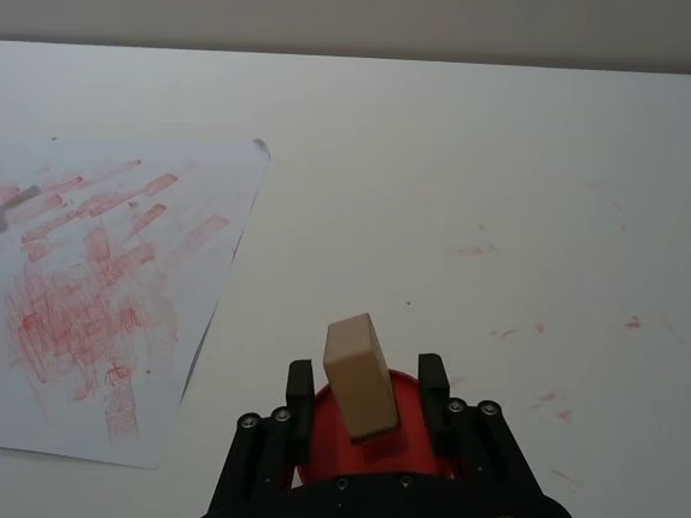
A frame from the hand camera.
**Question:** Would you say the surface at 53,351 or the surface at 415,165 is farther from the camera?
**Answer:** surface at 415,165

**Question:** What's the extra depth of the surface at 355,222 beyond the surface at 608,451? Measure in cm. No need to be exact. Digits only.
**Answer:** 7

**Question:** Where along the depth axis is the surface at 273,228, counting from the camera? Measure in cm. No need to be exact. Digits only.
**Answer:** 27

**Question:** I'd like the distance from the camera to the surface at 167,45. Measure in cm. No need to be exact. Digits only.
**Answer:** 41

